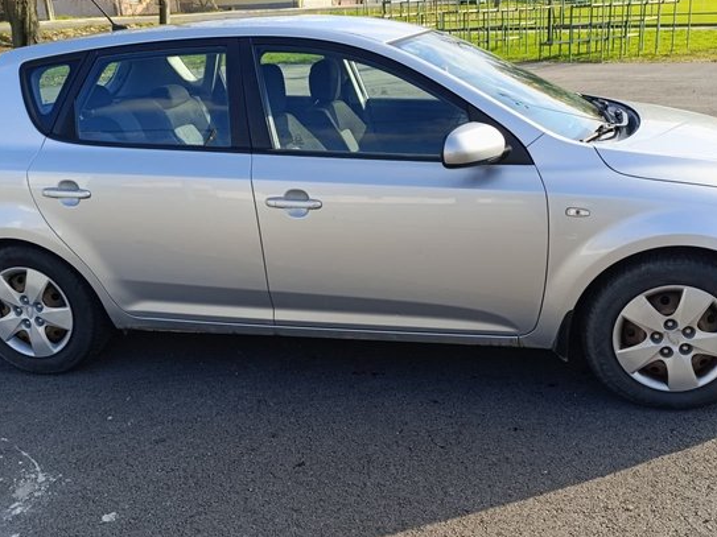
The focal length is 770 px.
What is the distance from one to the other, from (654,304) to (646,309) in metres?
0.05

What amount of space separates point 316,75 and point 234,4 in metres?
67.4

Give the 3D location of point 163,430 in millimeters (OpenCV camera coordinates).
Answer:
(-893, 743, 3619)

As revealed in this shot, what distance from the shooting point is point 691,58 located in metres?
18.6

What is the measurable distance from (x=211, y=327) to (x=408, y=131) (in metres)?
1.41

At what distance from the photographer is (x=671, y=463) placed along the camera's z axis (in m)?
3.06

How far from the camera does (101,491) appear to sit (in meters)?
3.21

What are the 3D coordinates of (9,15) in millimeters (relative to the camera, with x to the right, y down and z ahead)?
(-9824, -7168, 22014)

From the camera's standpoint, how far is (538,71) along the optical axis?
17604 mm

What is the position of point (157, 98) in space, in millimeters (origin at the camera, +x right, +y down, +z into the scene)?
(-1000, -852, 3873)

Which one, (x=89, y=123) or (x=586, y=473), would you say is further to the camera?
(x=89, y=123)

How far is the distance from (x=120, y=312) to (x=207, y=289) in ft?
1.78

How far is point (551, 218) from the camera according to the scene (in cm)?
324

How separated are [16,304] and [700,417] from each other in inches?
135

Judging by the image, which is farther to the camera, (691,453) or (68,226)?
(68,226)

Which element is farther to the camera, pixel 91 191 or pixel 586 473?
pixel 91 191

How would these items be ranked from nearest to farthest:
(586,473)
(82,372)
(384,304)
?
(586,473) → (384,304) → (82,372)

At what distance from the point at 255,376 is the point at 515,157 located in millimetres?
1785

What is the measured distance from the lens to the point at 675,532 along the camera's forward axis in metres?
2.71

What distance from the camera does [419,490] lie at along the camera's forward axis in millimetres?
3045

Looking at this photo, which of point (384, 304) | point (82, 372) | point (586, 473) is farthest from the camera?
point (82, 372)

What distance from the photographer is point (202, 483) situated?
3204mm

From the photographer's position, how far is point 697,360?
10.9 feet
